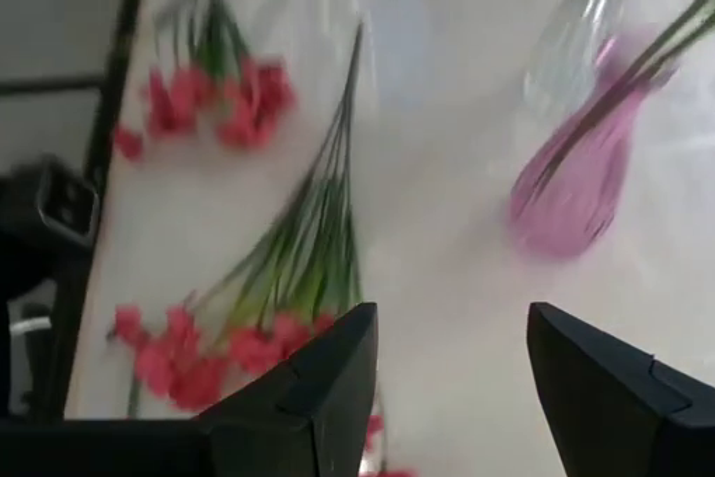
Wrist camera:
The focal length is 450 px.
Input: To stop the blossom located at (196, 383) from being pushed sideways into the pink vase, which side of the blossom should a stopper go on, left or right, as the camera sees it?
Output: Right
Input: If the blossom were stacked directly on top of the pink vase, which way would the blossom have to shift sideways in the image: left or right?
Output: Right
Input: If the picture were flipped upside down, would the pink vase be below the blossom?
Output: Yes
